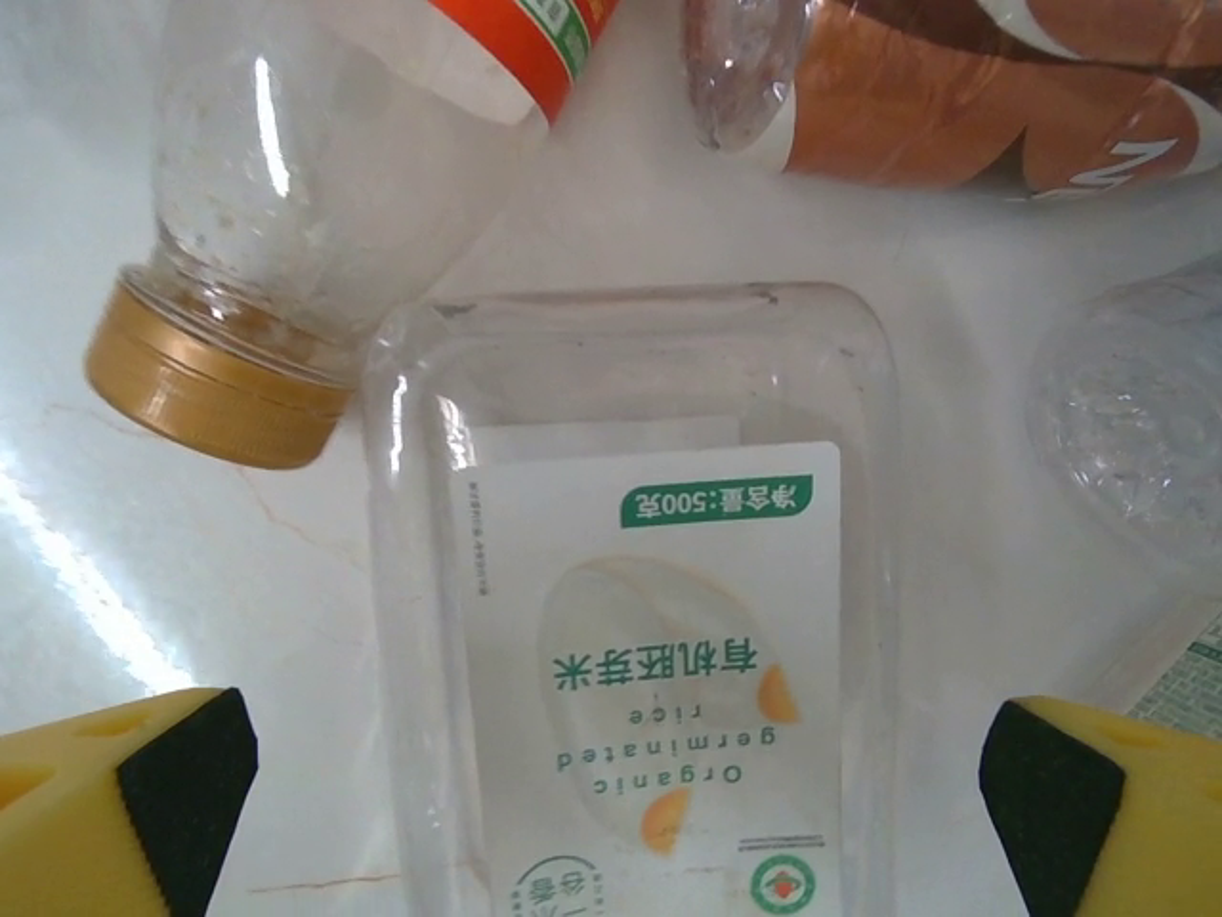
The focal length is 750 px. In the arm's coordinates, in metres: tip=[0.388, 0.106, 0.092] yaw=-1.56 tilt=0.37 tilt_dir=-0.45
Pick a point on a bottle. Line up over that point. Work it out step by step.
Bottle: at (346, 142)
Going straight down, the gripper lands at: (589, 651)
Error right in the image ≈ -0.036 m
Error up in the image ≈ 0.078 m
Image right, in the arm's axes = (cos(yaw), sin(yaw)) = (cos(-1.56), sin(-1.56)) = (0.011, -1.000)
Image up, in the arm's axes = (-sin(yaw), cos(yaw)) = (1.000, 0.011)
Move = error right × image right + error up × image up = -0.036 × (0.011, -1.000) + 0.078 × (1.000, 0.011) = (0.078, 0.037) m
Target = tip + move = (0.388, 0.106) + (0.078, 0.037) = (0.466, 0.143) m
Length of the move = √(0.078² + 0.037²) = 0.086 m
Lined up to begin with (within 0.02 m)? 0.086 ≥ 0.02, so no
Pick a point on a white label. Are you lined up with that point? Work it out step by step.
White label: at (652, 597)
Going straight down, the gripper lands at: (589, 651)
Error right in the image ≈ 0.009 m
Error up in the image ≈ 0.009 m
Image right, in the arm's axes = (cos(yaw), sin(yaw)) = (cos(-1.56), sin(-1.56)) = (0.011, -1.000)
Image up, in the arm's axes = (-sin(yaw), cos(yaw)) = (1.000, 0.011)
Move = error right × image right + error up × image up = 0.009 × (0.011, -1.000) + 0.009 × (1.000, 0.011) = (0.009, -0.009) m
Target = tip + move = (0.388, 0.106) + (0.009, -0.009) = (0.397, 0.097) m
Length of the move = √(0.009² + (-0.009)²) = 0.013 m
Lined up (within 0.02 m)? 0.013 < 0.02, so yes
